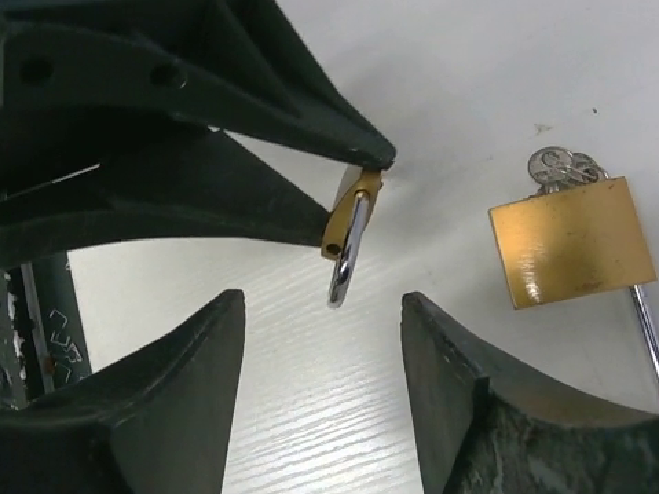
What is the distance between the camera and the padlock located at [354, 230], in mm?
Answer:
181 millimeters.
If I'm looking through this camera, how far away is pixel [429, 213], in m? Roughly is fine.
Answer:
0.26 meters.
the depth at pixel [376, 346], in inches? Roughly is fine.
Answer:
10 inches.
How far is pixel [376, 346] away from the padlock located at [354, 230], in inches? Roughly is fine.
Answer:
4 inches.
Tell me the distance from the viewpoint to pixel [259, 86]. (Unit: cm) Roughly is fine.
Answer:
17 centimeters.
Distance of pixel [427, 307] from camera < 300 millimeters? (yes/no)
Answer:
Yes.
